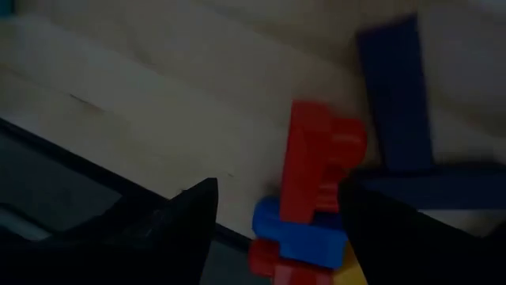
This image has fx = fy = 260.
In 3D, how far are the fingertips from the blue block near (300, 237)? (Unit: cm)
6.4 cm
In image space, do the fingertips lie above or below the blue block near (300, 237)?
above
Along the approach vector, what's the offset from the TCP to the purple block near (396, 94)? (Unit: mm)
27 mm
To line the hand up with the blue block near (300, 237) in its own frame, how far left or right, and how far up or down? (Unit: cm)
right: 1.7 cm; down: 5.3 cm
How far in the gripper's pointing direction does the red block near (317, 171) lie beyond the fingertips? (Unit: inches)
0.8 in
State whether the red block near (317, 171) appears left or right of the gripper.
right
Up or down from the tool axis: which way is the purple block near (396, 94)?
up
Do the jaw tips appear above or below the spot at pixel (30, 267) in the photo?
above
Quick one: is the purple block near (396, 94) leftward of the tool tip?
no
